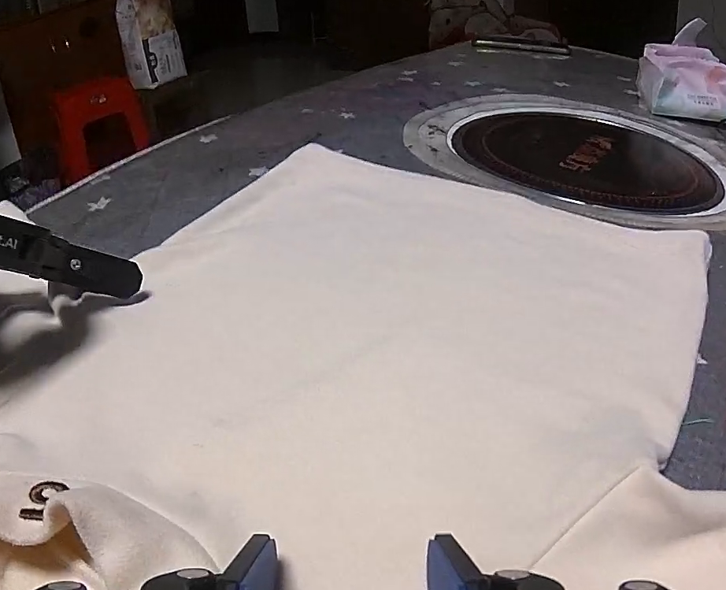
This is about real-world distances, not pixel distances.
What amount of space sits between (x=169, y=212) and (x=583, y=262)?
26.4cm

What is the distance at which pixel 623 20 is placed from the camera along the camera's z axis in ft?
13.04

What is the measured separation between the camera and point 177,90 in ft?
7.02

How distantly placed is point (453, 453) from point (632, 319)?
0.12 m

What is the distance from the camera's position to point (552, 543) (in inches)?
6.05

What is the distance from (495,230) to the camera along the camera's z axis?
0.32 m

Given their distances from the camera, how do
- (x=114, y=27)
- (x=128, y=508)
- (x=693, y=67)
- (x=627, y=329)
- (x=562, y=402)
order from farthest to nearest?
1. (x=114, y=27)
2. (x=693, y=67)
3. (x=627, y=329)
4. (x=562, y=402)
5. (x=128, y=508)

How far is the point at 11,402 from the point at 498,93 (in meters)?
0.57

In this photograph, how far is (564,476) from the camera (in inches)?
6.92

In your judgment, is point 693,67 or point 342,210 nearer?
point 342,210

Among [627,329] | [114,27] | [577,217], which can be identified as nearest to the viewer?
[627,329]

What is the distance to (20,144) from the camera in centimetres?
178.9

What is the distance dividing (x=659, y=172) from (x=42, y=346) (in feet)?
1.51

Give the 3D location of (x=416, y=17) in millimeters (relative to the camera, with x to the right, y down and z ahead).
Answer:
(391, -2045, 3928)

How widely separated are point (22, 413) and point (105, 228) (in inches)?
7.32

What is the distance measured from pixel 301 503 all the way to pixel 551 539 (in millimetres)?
79

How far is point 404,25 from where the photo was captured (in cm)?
388.3

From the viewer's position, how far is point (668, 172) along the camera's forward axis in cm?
44.2

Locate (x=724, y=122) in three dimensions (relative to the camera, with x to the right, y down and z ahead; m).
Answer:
(0.418, -0.223, 0.574)

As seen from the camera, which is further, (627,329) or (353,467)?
(627,329)

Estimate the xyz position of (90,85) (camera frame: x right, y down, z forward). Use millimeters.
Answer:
(-947, -787, 1838)

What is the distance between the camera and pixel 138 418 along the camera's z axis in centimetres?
21.3

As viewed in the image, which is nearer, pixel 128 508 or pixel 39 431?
pixel 128 508
